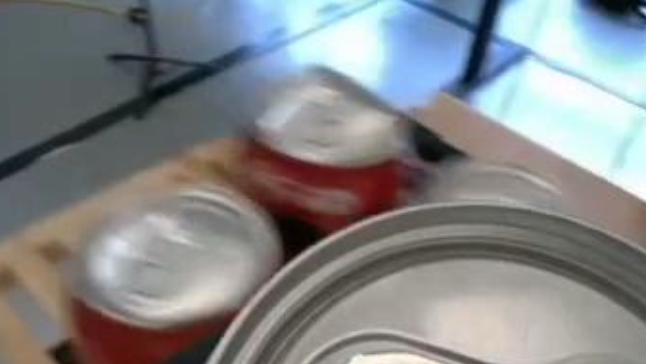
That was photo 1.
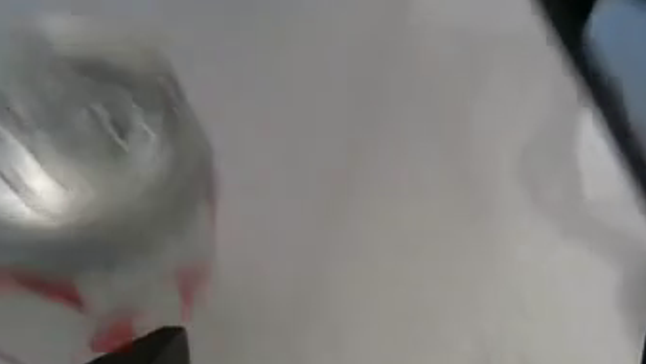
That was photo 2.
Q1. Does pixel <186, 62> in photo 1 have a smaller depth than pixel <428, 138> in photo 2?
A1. No

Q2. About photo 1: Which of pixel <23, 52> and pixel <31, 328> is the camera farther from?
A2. Pixel <23, 52>

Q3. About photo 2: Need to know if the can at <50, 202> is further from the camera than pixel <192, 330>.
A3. No

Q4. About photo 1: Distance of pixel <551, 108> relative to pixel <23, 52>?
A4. 6.2 ft

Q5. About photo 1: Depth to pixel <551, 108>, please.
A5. 7.4 ft

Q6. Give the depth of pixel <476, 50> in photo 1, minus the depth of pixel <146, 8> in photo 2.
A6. 6.4 ft

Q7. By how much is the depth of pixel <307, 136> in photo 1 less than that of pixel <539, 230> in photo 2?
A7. 0.3 ft

